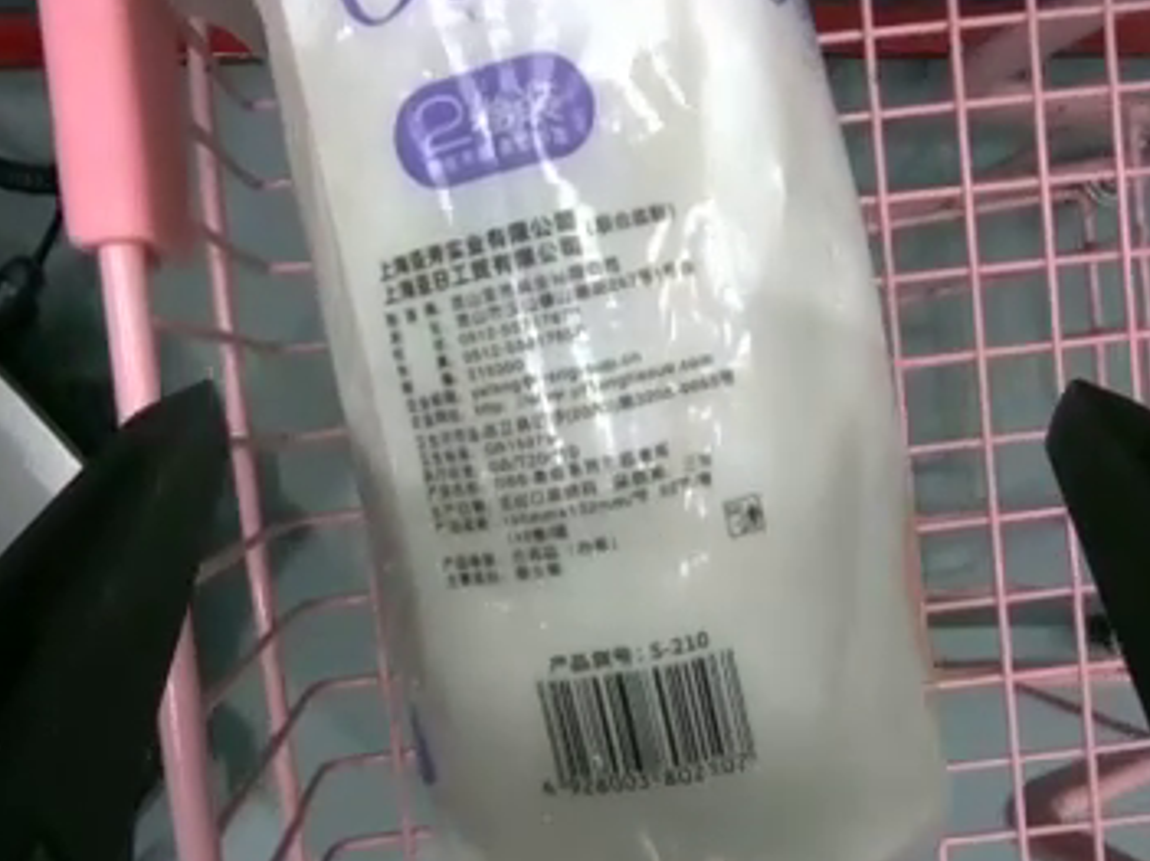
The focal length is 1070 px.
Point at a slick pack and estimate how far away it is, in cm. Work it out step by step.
Pixel: (620, 623)
Edges: (356, 438), (880, 322)
Apparent size = sqrt((880 - 356)**2 + (438 - 322)**2) = 537 px
Actual size ~ 7.8 cm
Distance = focal length * actual size / apparent size = 1070 * 7.8 / 537 = 15.5 cm
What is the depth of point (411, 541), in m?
0.153
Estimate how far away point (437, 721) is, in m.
0.157
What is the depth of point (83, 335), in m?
0.741
